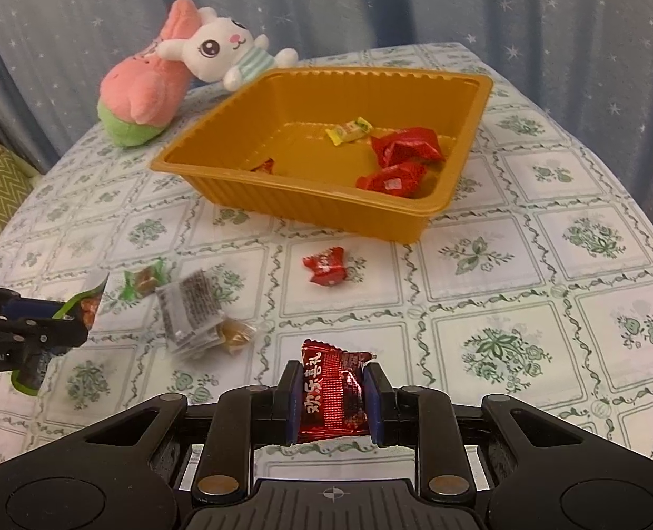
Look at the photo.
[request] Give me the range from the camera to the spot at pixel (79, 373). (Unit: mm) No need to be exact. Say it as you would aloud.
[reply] two hundred seventy-two millimetres
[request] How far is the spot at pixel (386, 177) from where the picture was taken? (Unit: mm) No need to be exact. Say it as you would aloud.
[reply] three hundred thirteen millimetres
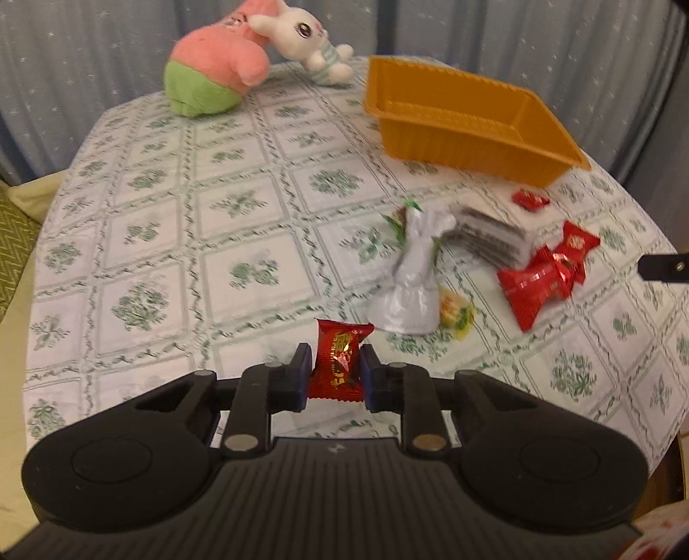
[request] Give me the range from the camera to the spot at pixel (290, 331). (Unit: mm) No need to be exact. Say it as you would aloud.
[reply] two hundred twenty millimetres
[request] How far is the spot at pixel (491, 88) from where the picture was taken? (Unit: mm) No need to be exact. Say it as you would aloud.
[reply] three hundred ninety-four millimetres
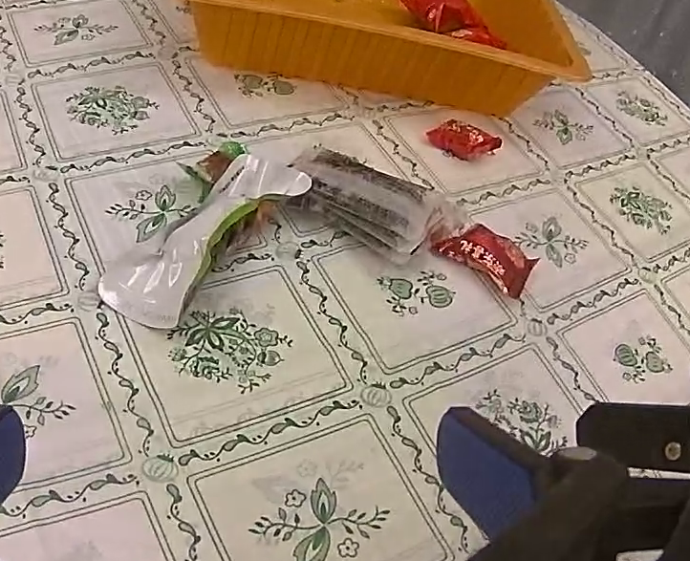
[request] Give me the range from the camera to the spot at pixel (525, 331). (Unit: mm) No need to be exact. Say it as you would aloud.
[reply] three hundred sixty-three millimetres
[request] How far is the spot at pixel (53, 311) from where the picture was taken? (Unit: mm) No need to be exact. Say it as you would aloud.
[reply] three hundred millimetres
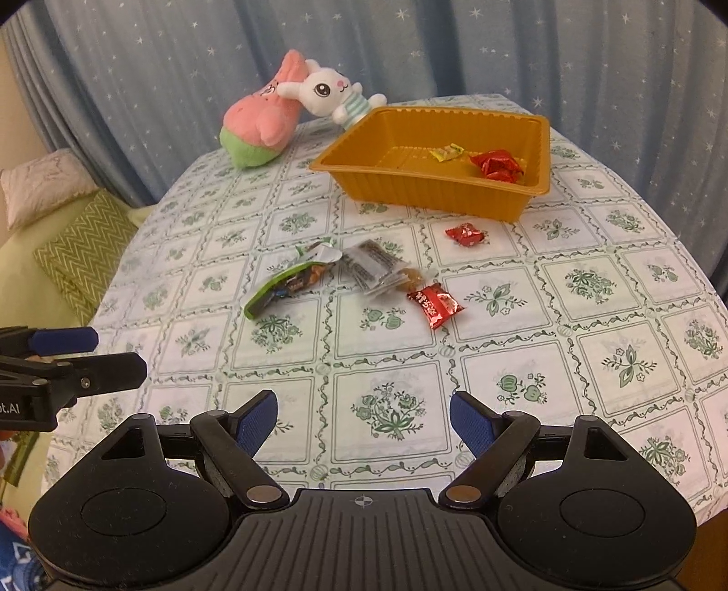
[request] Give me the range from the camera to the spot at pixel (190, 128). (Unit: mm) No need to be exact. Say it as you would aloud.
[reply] nine hundred twenty-two millimetres
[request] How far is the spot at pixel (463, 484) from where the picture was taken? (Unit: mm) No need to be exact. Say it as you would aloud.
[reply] sixty millimetres
